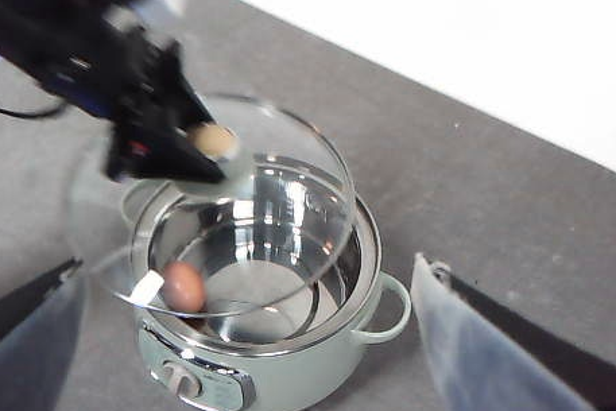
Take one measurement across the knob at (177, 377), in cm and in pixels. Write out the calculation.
Physical size ≈ 3.9 cm
Endpoints: (163, 364), (196, 396)
Apparent size = √((196 - 163)² + (396 - 364)²) = 46 px
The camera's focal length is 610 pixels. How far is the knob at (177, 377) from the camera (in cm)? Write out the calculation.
Depth = focal length × physical size / apparent size = 610 × 3.9 / 46 = 51.7 cm
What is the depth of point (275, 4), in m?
1.083
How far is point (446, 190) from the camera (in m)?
0.793
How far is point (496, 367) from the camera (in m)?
0.099
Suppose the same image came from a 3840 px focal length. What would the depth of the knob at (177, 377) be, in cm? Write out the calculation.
Depth = focal length × physical size / apparent size = 3840 × 3.9 / 46 = 325.6 cm
